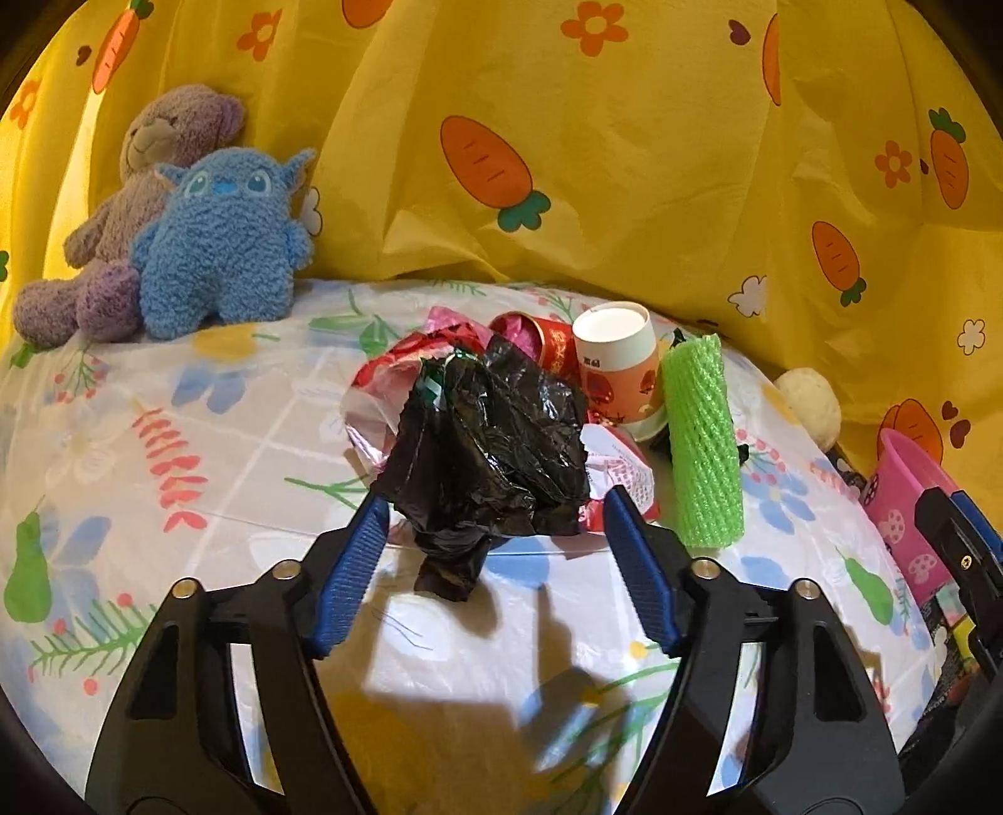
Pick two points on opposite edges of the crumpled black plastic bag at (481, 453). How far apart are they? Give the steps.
True span ≈ 6.2 cm
Opposite edges: (441, 358), (517, 536)
Span in pixels = √((517 − 441)² + (536 − 358)²) = 194 px
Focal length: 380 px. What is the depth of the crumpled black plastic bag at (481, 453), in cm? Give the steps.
Depth = focal length × true span ÷ span in pixels = 380 × 6.2 ÷ 194 = 12.1 cm
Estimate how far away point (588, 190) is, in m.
0.38
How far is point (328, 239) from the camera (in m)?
0.35
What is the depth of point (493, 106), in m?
0.34
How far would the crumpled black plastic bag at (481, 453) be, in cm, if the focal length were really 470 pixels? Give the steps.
Depth = focal length × true span ÷ span in pixels = 470 × 6.2 ÷ 194 = 15.0 cm
